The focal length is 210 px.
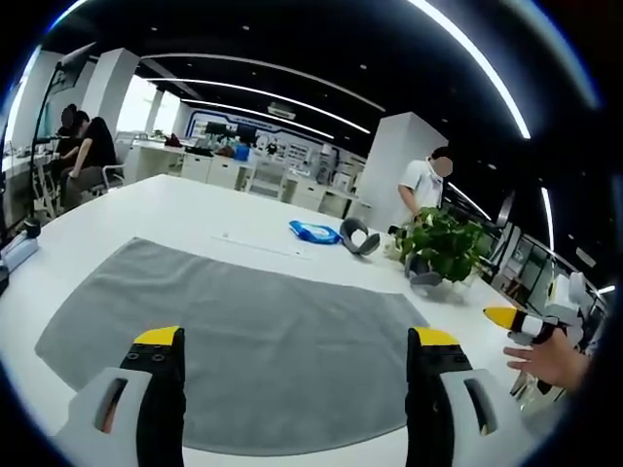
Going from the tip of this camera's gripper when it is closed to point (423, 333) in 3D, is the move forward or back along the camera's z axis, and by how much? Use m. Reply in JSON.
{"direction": "back", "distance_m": 0.018}

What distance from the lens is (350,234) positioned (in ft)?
2.644

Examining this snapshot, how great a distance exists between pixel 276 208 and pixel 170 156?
3463mm

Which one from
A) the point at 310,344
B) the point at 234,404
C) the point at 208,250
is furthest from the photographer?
the point at 208,250

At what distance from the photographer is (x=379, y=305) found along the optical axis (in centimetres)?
44.6

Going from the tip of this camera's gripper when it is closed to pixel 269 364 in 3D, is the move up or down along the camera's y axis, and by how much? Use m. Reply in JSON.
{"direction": "down", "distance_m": 0.108}

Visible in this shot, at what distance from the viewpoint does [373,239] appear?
2.214ft

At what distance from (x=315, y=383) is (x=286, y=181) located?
279.5 cm

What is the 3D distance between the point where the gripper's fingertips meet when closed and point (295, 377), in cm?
15.2

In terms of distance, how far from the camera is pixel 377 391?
0.703 feet

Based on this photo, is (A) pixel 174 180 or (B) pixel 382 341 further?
(A) pixel 174 180

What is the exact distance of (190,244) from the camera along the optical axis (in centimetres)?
41.4

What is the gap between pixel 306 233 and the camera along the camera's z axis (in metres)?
0.678

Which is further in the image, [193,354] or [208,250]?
[208,250]

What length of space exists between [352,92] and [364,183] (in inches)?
74.53

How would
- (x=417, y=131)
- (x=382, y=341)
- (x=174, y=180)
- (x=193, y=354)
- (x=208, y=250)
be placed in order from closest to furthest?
(x=193, y=354) → (x=382, y=341) → (x=208, y=250) → (x=174, y=180) → (x=417, y=131)

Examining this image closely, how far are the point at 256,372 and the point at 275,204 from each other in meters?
0.876

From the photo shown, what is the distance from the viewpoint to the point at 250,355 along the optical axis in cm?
22.2

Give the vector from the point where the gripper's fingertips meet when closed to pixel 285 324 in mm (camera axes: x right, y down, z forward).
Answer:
(-26, 86, 177)

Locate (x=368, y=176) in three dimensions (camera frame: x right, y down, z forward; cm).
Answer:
(125.7, -116.6, 377.3)

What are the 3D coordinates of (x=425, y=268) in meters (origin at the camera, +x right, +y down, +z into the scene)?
(0.443, 0.114, 0.651)

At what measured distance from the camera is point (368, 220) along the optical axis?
11.043 feet

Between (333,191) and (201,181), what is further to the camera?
(333,191)

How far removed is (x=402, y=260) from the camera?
2.375 ft

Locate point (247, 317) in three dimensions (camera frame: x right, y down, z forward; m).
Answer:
(-0.084, 0.122, 0.286)

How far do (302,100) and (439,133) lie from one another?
3.324 meters

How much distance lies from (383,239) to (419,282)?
544 mm
